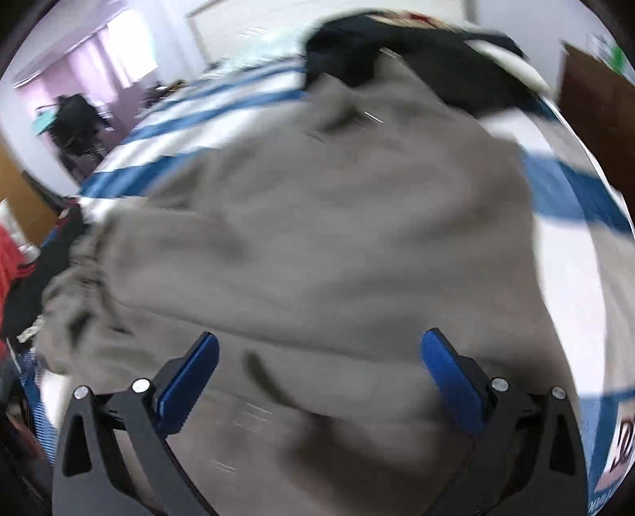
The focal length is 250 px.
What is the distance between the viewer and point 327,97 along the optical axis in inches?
10.27

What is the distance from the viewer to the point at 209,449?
105 millimetres

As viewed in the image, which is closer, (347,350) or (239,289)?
(347,350)

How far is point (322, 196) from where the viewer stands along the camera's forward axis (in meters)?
0.186

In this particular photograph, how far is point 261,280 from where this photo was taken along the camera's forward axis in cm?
15.3

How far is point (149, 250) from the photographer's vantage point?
0.180m

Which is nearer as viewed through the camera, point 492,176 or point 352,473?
point 352,473

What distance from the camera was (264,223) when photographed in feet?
0.615

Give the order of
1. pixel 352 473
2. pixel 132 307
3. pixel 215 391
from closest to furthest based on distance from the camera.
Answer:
pixel 352 473 < pixel 215 391 < pixel 132 307

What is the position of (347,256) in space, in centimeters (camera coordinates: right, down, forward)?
(1.7, -0.1, 14.2)

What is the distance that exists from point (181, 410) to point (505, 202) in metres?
0.202

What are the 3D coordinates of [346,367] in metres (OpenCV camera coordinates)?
(0.014, 0.055, 0.116)

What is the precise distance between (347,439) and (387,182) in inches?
6.39

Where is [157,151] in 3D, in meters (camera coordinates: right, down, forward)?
(-0.413, -0.275, 0.496)

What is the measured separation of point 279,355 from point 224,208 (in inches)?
5.65

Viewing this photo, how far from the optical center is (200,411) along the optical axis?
0.120 m

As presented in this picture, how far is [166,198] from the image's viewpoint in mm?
247

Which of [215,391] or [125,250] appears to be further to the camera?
[125,250]

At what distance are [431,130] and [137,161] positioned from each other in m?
0.700

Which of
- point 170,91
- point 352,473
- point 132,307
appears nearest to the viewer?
point 352,473

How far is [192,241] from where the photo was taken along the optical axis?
0.600 ft

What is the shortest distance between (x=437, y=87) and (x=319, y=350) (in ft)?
1.151

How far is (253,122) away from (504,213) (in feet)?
1.443
